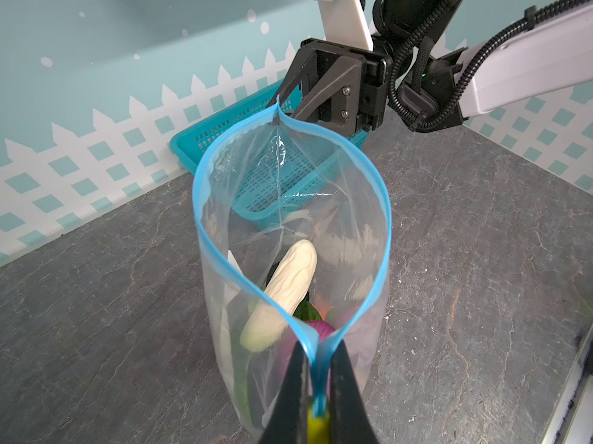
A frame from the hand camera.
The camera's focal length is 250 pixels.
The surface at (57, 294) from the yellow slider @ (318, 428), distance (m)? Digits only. 0.544
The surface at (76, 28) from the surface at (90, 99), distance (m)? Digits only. 0.097
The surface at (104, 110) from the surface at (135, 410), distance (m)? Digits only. 0.450
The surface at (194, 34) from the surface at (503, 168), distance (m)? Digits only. 0.706
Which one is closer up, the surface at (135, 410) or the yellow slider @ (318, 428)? yellow slider @ (318, 428)
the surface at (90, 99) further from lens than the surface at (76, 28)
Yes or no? yes
